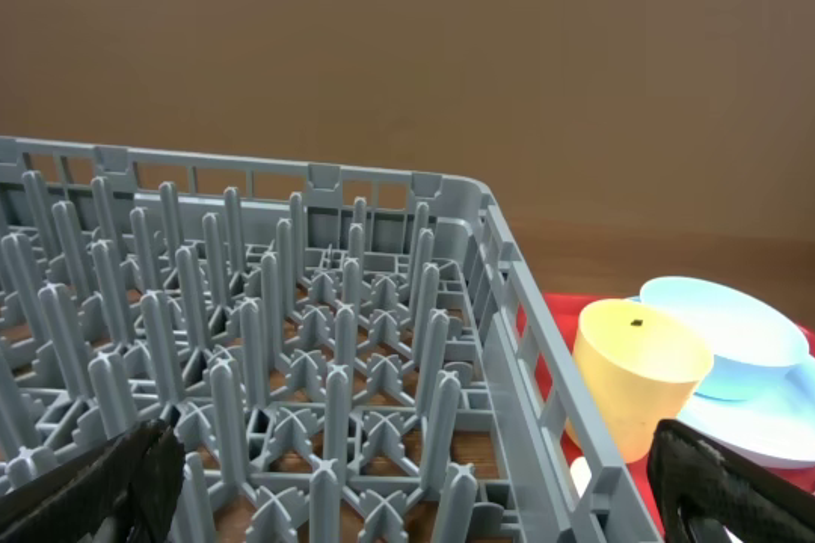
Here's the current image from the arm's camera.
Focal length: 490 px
In inches, how far is the yellow cup from the fingertips along x, y and z, given camera axes x right, y down, z forward? Positive values mean it lies in that axis's positive direction from the fingertips.
(5.8, 0.8, 8.6)
